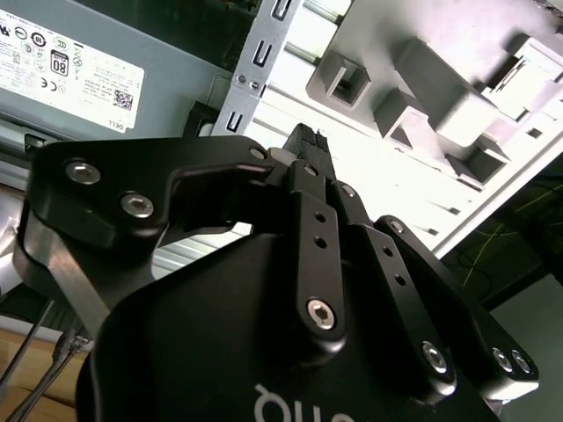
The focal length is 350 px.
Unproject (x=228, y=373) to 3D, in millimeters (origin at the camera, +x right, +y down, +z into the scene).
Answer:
(-9, 28, 59)

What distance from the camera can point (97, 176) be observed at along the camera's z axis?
0.251 ft

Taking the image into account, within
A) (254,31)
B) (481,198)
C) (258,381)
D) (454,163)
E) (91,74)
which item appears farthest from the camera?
(481,198)

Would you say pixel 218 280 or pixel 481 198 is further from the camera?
pixel 481 198

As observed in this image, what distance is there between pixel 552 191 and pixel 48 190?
5.672 ft

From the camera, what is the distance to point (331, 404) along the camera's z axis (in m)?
0.063

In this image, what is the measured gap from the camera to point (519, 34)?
300 millimetres

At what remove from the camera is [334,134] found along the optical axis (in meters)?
0.374

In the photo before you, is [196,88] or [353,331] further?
[196,88]

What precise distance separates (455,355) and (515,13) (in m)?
0.320

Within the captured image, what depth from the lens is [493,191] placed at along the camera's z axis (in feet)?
1.356

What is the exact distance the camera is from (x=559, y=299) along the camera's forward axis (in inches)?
60.54

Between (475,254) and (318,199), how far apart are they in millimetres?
1738

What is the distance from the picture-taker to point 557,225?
148.4cm

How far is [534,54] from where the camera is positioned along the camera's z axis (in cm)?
30.0

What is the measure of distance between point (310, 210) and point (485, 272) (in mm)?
1874

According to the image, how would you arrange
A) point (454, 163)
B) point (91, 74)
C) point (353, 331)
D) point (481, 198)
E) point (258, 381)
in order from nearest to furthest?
1. point (258, 381)
2. point (353, 331)
3. point (91, 74)
4. point (454, 163)
5. point (481, 198)

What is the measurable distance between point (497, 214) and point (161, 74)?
1.562m

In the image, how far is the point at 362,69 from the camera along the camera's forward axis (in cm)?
31.4

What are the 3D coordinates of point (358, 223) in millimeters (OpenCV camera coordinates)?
(26, 5, 116)

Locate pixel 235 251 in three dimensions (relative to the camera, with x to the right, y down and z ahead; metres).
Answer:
(-0.011, 0.010, 0.084)

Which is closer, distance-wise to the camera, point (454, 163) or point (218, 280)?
point (218, 280)

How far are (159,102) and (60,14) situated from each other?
0.059m
